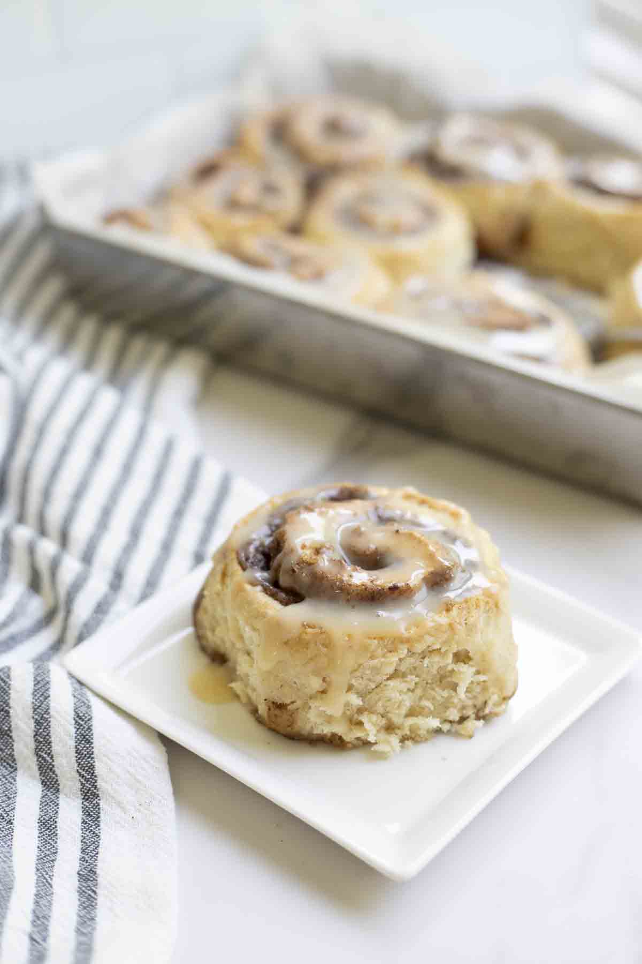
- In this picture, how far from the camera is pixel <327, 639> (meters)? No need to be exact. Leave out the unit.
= 0.40
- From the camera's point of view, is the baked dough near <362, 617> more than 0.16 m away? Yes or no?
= Yes
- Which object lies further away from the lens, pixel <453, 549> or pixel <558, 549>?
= pixel <558, 549>
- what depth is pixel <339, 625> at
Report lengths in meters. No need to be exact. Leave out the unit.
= 0.40
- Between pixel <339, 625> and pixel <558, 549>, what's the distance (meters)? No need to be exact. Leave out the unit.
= 0.13
